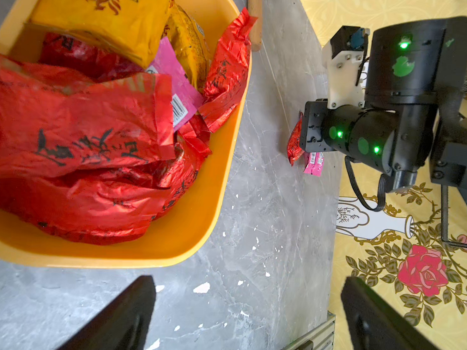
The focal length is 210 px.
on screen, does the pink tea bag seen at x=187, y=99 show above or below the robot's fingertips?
Above

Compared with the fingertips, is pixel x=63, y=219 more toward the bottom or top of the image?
Top

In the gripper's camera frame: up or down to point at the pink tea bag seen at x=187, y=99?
up

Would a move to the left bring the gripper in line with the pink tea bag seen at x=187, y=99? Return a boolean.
True

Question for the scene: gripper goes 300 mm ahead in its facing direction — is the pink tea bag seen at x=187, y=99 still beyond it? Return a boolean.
False

